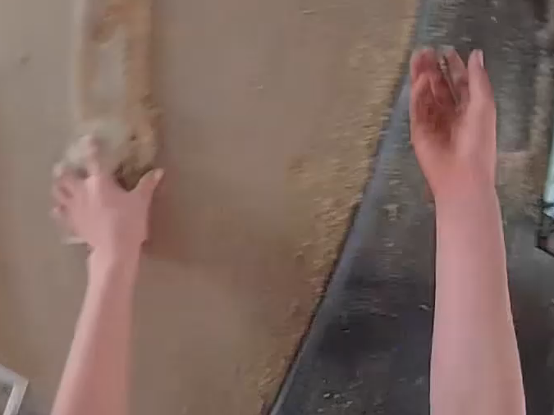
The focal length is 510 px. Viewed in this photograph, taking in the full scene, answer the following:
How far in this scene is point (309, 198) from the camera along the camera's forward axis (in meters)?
0.672

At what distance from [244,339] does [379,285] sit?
185 mm

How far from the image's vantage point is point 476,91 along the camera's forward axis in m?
0.446

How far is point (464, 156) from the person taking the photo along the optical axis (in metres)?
0.436

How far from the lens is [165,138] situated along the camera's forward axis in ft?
2.203

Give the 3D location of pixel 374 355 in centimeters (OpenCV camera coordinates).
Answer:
(12.6, 18.4, 61.0)

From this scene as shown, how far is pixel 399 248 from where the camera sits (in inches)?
25.42

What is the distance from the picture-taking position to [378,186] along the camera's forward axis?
0.677 metres

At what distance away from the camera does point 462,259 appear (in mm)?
421

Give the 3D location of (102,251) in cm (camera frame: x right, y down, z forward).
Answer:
(-19.4, 4.9, 53.9)

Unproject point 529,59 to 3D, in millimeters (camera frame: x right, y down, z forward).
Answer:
(431, -243, 747)

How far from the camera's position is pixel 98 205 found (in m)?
0.574

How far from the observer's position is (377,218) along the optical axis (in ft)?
2.166
